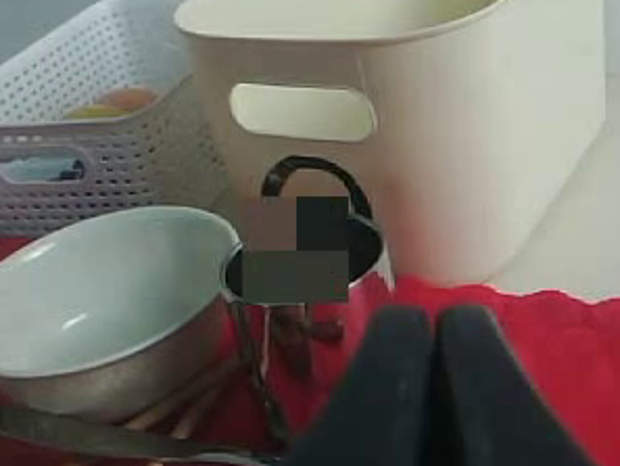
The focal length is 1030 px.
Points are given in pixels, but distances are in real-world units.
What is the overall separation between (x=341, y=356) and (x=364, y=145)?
0.333ft

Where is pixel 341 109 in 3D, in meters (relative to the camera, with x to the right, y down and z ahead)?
(0.016, -0.065, 0.548)

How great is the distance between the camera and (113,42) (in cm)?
70.3

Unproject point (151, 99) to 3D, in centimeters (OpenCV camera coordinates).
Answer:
(-10.0, -8.5, 66.1)

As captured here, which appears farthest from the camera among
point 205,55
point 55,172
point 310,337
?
point 55,172

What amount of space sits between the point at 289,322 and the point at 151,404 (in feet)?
0.246

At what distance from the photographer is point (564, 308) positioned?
0.424 m

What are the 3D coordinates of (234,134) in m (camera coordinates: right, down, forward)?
(-0.035, -0.045, 0.481)

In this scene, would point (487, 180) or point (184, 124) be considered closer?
point (487, 180)

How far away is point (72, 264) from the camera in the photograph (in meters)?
0.482

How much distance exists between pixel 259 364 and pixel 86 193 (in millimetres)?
211

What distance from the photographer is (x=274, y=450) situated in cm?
39.3

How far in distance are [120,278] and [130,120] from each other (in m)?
0.080

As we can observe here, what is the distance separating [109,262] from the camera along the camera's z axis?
1.593ft

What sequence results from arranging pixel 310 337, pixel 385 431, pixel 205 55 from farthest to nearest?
pixel 205 55 → pixel 310 337 → pixel 385 431

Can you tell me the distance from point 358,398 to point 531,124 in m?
0.391

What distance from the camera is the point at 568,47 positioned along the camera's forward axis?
49.6cm

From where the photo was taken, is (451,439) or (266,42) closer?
(451,439)

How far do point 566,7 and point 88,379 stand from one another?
27.2cm

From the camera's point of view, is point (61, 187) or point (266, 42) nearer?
point (266, 42)

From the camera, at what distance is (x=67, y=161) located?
1.854ft

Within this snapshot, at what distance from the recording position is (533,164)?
18.98 inches

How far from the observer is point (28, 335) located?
1.522 ft
